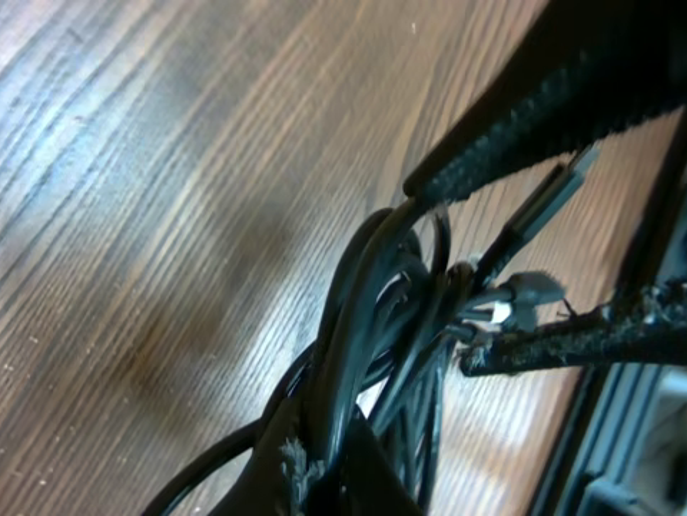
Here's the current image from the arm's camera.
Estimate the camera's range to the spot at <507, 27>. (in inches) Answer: ~11.0 in
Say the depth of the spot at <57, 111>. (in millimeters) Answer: ~174 mm
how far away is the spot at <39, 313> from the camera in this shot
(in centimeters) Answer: ~17.4 cm
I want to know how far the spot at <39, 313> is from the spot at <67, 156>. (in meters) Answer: ~0.061 m
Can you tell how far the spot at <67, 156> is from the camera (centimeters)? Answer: ~17.6 cm
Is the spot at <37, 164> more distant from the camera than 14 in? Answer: no
